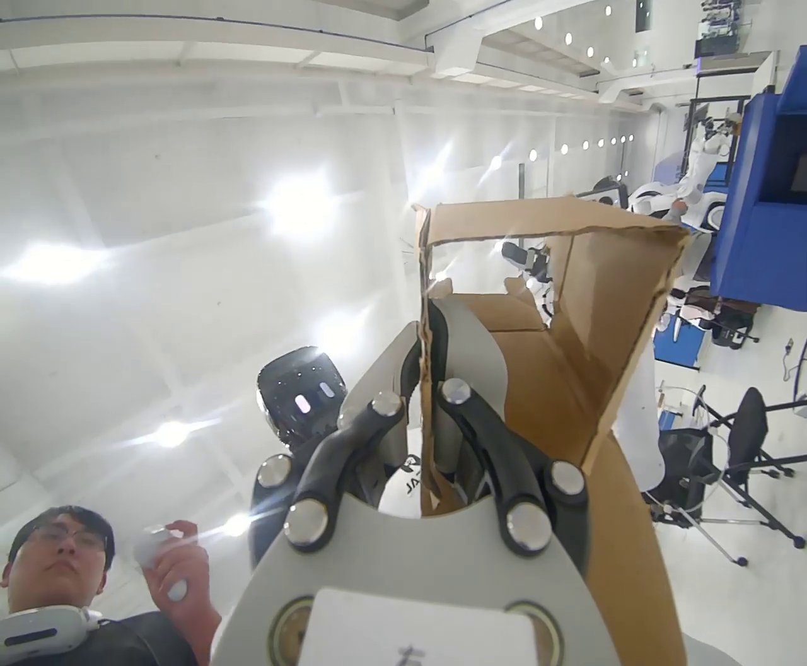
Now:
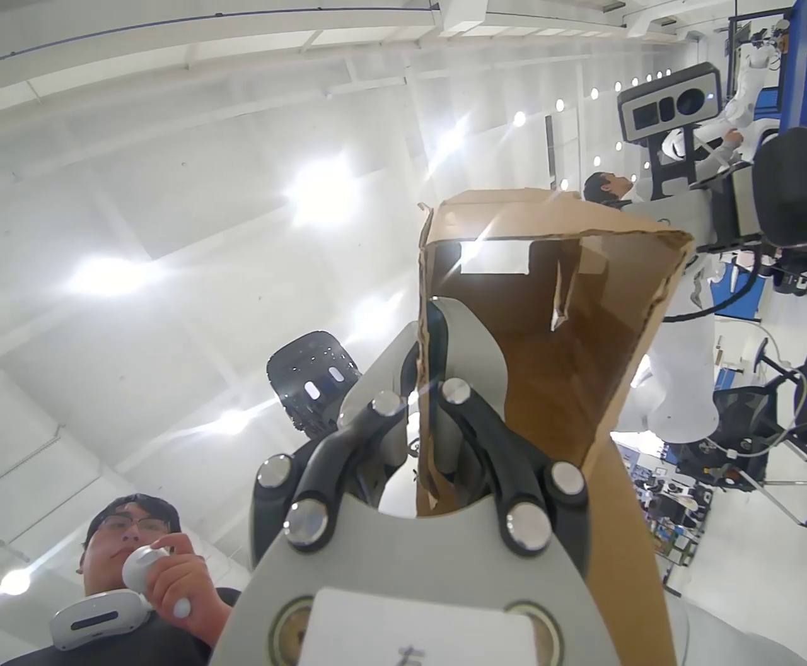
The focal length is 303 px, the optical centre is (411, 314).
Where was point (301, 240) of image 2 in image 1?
[273, 249]
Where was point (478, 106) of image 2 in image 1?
[460, 146]
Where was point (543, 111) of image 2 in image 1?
[517, 158]
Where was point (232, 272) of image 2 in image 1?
[194, 273]
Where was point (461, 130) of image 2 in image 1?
[442, 165]
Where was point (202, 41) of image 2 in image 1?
[198, 40]
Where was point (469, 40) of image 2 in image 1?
[457, 84]
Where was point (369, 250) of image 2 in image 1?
[341, 267]
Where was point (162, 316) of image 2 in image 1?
[110, 311]
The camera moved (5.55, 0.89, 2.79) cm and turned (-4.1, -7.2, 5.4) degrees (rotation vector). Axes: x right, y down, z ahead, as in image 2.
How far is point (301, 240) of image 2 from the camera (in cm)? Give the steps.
Match in image 1: (273, 249)
Lens distortion: small
Without the rotation = (273, 249) rotated by (4.1, 7.2, -5.4) degrees = (309, 241)
Shift in x = 309 − 301 = 8 px, too small to triangulate
Depth by eye ≈ 329.5 cm
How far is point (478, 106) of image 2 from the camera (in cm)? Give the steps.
Match in image 1: (460, 146)
Lens distortion: small
Without the rotation = (460, 146) rotated by (4.1, 7.2, -5.4) degrees = (485, 105)
Shift in x = 485 − 478 = 7 px, too small to triangulate
Depth by eye ≈ 417.1 cm
